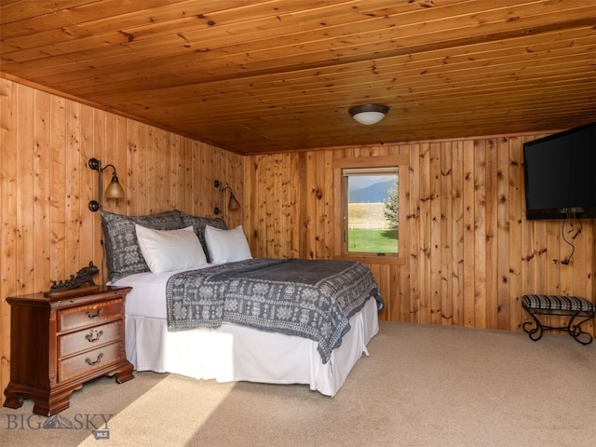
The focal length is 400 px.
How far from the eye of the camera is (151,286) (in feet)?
10.1

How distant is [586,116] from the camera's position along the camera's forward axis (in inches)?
146

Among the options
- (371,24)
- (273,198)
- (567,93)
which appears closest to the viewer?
(371,24)

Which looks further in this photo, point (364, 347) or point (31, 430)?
point (364, 347)

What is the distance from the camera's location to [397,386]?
2.83 meters

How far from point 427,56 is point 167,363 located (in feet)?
9.23

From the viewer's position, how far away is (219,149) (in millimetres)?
4984

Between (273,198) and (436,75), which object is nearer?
(436,75)

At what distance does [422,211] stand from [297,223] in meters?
1.60

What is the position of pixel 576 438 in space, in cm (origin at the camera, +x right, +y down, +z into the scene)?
(150, 115, 214)

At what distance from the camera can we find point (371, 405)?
2535 millimetres

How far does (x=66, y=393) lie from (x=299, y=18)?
101 inches

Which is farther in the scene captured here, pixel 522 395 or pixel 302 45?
pixel 522 395

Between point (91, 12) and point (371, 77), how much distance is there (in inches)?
66.2

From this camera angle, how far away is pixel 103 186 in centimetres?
334

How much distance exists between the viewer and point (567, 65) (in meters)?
2.48

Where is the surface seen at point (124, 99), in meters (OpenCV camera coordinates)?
(-1.36, -0.97, 3.12)

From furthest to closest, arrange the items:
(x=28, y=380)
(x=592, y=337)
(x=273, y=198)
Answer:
1. (x=273, y=198)
2. (x=592, y=337)
3. (x=28, y=380)

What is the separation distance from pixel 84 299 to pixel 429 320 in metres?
3.68

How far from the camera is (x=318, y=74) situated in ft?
8.68

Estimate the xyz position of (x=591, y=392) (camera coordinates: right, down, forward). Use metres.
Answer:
(2.01, 1.16, 2.73)

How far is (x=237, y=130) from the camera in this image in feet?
13.9

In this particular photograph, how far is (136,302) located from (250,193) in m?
2.72
